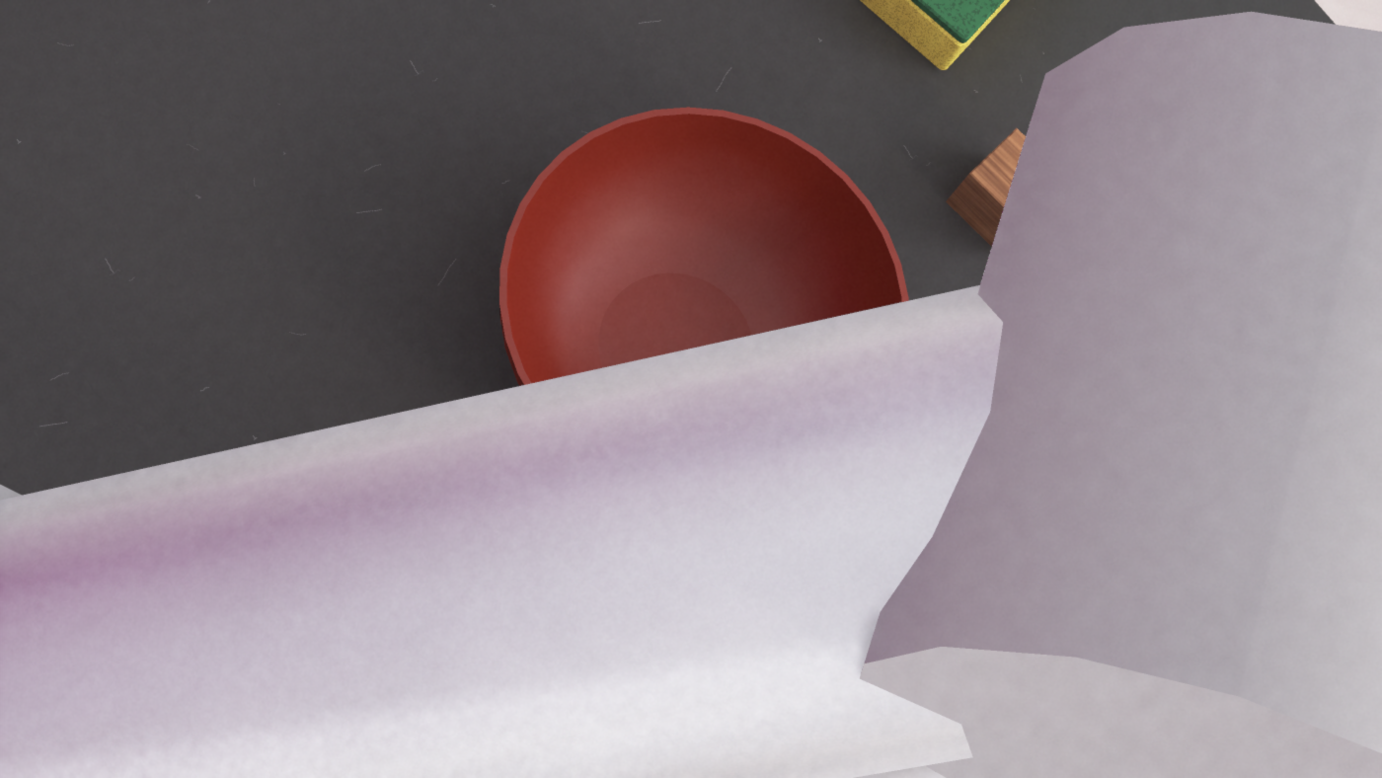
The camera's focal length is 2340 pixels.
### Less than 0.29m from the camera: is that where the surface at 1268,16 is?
No.

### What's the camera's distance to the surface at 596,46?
About 1.062m.

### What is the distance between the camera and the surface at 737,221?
About 1.031m.

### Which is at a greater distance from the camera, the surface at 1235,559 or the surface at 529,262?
The surface at 529,262.

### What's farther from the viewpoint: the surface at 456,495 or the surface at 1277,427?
The surface at 456,495.

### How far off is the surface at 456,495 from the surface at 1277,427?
About 0.144m.

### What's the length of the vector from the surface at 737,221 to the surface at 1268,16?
About 0.643m.

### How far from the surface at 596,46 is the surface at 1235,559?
About 0.742m.

